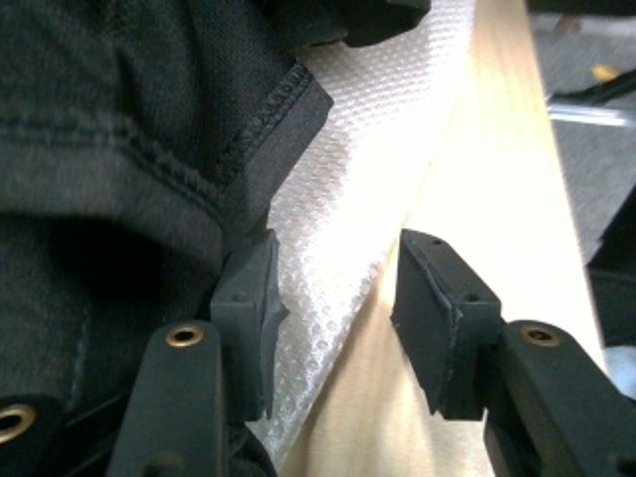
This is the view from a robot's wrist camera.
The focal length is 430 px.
1. Between the point at (619, 227) and the point at (255, 163), which is nearer the lens?
point at (255, 163)
2. Between the point at (324, 324) and the point at (545, 446), which is nearer the lens?
point at (545, 446)
3. Between the point at (581, 161) and the point at (424, 54), which is nearer the lens?
point at (424, 54)
